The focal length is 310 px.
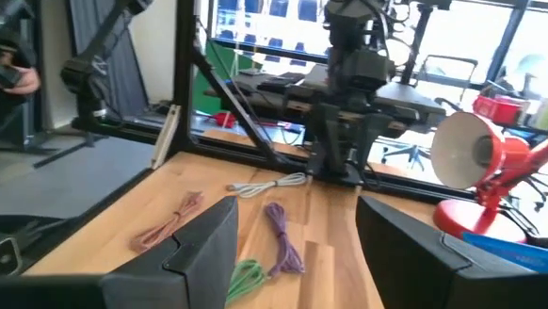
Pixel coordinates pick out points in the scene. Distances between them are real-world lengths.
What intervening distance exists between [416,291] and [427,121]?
3.363 feet

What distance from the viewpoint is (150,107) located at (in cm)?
355.5

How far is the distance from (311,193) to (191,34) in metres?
0.405

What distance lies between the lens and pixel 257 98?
1.044 meters

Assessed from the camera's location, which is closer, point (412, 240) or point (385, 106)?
point (412, 240)

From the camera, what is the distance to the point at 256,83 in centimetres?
120.1

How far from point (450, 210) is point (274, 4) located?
331.7 centimetres

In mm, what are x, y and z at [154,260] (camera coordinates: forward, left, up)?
(62, 24, -22)

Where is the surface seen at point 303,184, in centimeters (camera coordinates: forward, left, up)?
(65.7, -6.4, -6.4)

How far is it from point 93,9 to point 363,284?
9.891 feet

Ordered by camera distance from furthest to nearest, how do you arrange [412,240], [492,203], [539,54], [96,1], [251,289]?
[539,54]
[96,1]
[492,203]
[251,289]
[412,240]

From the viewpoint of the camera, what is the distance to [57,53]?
97.36 inches

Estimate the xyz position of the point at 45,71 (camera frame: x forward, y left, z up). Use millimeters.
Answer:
(2409, 1827, 667)

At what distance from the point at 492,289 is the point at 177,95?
68.3cm

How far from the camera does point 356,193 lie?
657 mm

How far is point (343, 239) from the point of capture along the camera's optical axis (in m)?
0.499

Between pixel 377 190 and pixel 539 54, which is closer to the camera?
pixel 377 190

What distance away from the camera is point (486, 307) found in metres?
0.051

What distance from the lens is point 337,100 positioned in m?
0.422

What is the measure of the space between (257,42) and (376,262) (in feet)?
12.062

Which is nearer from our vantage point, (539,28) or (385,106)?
(385,106)

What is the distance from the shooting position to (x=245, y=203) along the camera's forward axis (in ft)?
1.813

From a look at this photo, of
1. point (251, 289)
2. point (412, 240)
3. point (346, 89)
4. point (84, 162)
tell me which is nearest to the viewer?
point (412, 240)
